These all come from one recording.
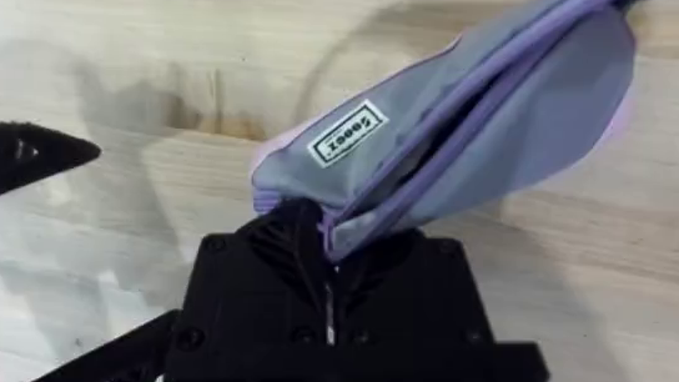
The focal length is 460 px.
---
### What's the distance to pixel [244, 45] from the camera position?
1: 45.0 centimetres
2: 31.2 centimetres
2: 31.2 centimetres

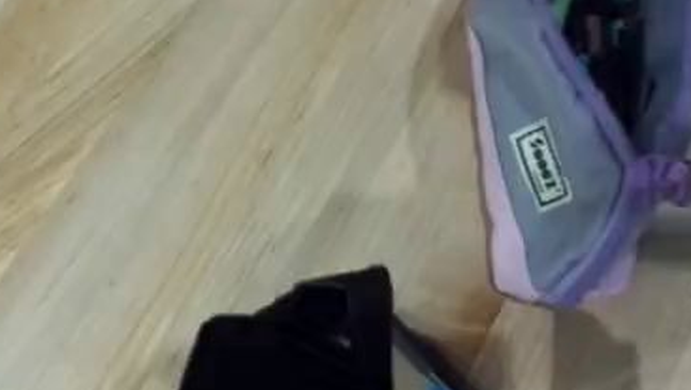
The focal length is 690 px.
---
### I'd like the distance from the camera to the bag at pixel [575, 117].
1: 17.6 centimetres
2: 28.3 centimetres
2: 28.3 centimetres

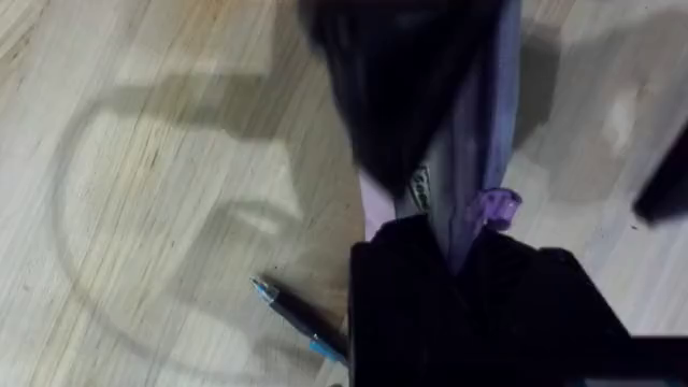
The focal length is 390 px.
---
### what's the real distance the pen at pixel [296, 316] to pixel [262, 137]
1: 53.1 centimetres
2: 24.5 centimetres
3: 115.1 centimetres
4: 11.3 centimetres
4: 11.3 centimetres

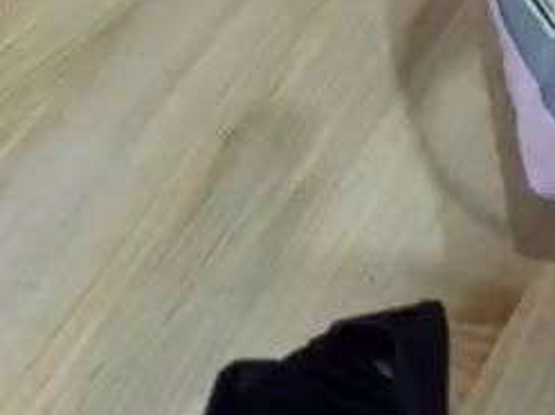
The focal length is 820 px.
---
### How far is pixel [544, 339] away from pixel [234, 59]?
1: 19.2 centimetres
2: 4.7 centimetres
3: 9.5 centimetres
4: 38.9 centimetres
1: 19.2 centimetres

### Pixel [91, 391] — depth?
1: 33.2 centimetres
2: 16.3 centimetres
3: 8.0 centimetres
1: 33.2 centimetres

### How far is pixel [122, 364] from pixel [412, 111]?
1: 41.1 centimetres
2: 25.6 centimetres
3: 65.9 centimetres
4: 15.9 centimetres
4: 15.9 centimetres

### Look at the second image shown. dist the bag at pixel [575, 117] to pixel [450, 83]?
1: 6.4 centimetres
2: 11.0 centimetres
2: 11.0 centimetres

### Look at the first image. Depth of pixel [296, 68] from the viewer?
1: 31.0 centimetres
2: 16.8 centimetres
1: 31.0 centimetres

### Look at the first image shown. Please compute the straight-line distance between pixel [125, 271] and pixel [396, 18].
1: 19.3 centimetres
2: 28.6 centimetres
2: 28.6 centimetres

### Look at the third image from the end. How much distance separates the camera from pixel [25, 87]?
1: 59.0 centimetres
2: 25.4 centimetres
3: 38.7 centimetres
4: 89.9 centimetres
3: 38.7 centimetres

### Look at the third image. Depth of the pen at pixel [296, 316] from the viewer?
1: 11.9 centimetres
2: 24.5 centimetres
2: 24.5 centimetres

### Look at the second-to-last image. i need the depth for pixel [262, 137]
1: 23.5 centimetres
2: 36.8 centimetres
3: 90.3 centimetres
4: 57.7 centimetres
1: 23.5 centimetres

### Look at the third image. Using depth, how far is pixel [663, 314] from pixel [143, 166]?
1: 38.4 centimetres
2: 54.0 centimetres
1: 38.4 centimetres

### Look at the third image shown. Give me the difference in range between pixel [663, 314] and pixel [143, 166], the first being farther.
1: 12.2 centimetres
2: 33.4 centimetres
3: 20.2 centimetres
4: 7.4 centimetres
4: 7.4 centimetres

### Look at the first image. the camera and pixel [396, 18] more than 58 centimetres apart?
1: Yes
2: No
2: No

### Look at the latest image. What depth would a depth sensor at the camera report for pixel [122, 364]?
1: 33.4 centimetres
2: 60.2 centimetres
1: 33.4 centimetres

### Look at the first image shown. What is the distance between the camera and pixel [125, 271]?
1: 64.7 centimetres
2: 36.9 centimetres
2: 36.9 centimetres

